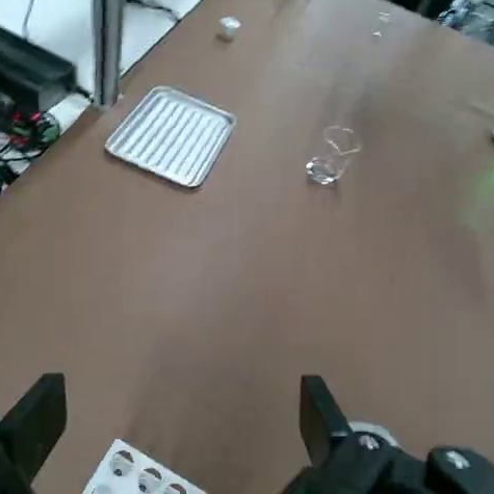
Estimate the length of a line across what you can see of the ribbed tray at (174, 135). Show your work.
Real size ≈ 20.2 cm
Edge pixels: (129, 115), (218, 155)
Size in pixels = √((218 - 129)² + (155 - 115)²) = 98 px
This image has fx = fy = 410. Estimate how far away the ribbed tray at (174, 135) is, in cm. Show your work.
Depth = focal length · real size / size in pixels = 410 · 20.2 / 98 = 84.5 cm
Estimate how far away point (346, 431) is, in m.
0.104
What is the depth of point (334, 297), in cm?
69.2
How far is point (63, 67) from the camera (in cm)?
80.1
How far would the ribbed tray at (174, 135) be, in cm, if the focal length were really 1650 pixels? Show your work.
Depth = focal length · real size / size in pixels = 1650 · 20.2 / 98 = 340.1 cm
